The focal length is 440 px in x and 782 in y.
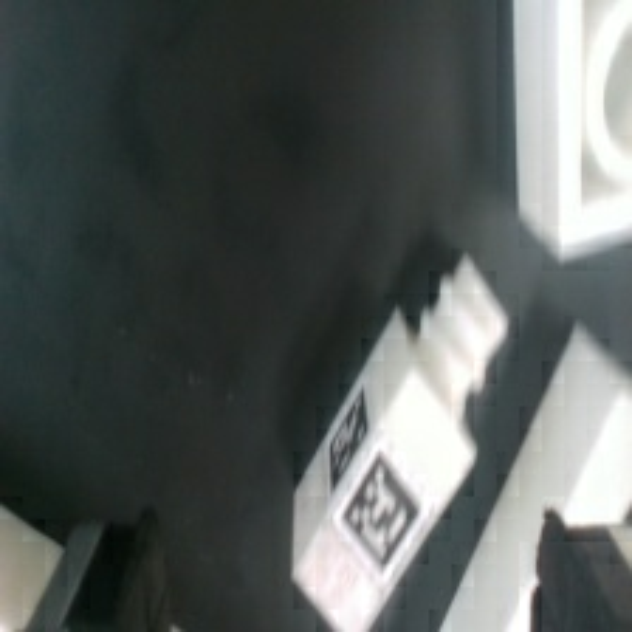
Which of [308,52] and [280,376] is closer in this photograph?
[308,52]

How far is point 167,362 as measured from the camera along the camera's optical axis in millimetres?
176

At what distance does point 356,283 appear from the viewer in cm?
17.1

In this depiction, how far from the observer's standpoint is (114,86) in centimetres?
15.6

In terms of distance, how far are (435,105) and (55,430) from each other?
16.5 centimetres

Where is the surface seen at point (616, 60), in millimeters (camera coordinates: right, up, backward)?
(91, 43, -137)

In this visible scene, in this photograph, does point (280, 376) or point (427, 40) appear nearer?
point (427, 40)

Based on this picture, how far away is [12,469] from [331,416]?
0.13 metres

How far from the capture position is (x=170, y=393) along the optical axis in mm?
179

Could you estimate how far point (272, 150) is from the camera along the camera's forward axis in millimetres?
161

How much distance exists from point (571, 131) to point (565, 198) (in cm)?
1.1

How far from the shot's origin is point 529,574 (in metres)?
0.17

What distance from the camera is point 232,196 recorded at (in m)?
0.16

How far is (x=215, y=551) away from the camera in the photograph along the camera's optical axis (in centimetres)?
19.4

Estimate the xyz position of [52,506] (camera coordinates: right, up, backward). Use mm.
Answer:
(-113, -46, -188)

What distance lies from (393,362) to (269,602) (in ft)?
0.28

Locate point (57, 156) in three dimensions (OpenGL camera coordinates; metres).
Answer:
(-0.094, 0.031, -0.160)

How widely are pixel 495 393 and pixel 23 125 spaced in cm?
18.6

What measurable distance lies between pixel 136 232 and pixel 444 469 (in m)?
0.12

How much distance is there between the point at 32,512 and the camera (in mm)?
189

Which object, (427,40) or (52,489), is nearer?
(427,40)
